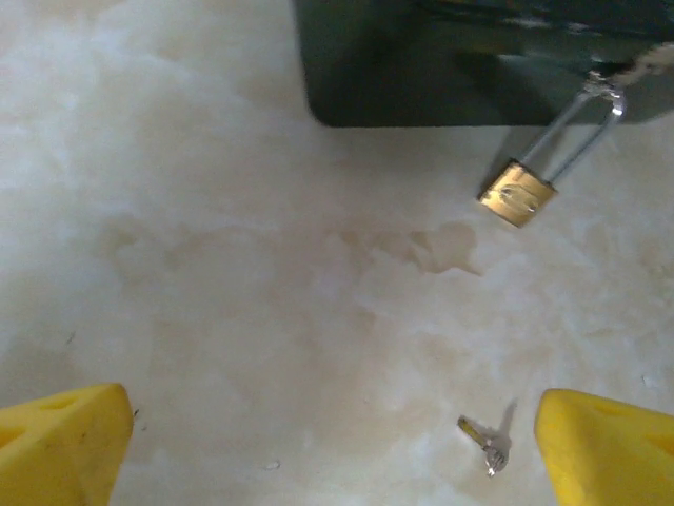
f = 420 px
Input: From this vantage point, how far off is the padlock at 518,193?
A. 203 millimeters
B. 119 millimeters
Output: A.
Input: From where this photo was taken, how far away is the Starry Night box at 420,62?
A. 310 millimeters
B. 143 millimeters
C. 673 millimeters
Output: B.
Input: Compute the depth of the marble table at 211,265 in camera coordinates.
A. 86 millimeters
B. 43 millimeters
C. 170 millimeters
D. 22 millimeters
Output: C.
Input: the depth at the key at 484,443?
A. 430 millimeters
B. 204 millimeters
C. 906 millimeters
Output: B.
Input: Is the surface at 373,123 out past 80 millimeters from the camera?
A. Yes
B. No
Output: A.
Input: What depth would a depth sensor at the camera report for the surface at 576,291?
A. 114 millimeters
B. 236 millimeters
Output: B.
